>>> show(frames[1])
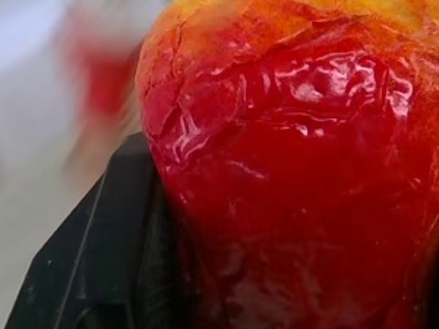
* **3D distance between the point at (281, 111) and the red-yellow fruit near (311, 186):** 0.4 in.
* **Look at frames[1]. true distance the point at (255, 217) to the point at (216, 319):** 0.7 in.
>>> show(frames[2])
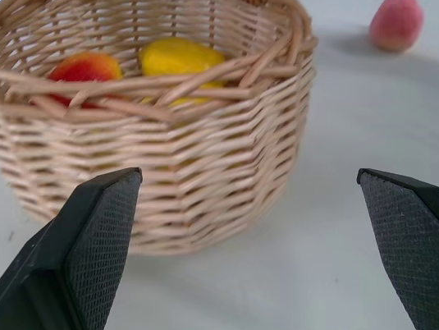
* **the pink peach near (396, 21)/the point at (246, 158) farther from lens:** The pink peach near (396, 21).
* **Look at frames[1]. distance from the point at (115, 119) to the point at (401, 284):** 4.6 in.
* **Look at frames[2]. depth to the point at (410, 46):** 15.4 in.
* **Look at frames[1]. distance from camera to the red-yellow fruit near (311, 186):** 2.5 in.
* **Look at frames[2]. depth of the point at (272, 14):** 8.9 in.
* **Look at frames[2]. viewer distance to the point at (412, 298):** 3.1 in.
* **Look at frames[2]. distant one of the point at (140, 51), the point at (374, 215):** The point at (140, 51).
